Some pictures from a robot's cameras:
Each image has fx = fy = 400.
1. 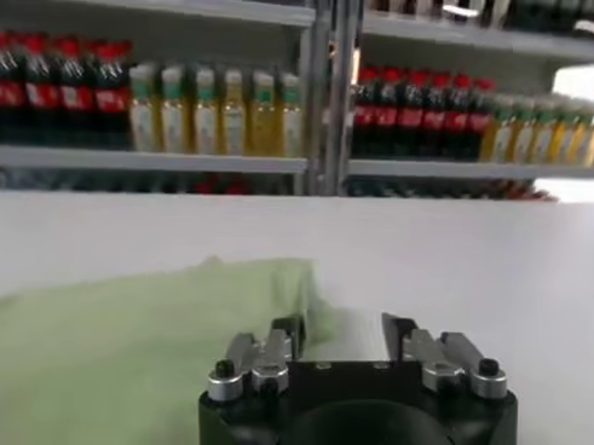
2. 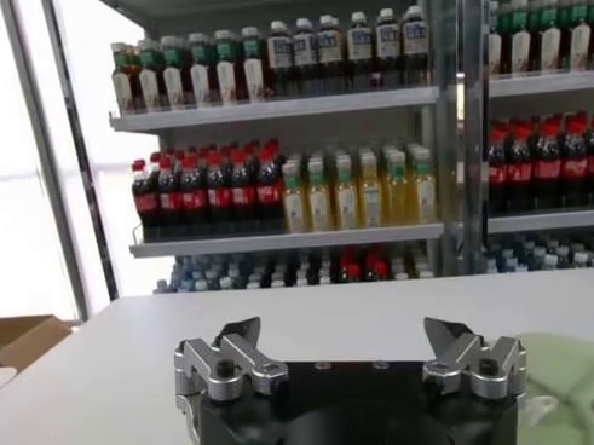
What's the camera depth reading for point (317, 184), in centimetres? 111.2
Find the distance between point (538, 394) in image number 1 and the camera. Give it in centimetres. 23.2
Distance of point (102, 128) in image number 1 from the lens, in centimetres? 99.0
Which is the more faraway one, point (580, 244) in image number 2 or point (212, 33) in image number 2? point (212, 33) in image number 2
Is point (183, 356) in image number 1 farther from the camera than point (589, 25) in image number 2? No.
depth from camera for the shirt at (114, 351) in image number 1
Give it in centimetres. 24.5
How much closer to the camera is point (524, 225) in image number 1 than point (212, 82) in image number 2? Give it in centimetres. 61.2
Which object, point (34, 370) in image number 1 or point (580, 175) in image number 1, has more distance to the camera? point (580, 175) in image number 1
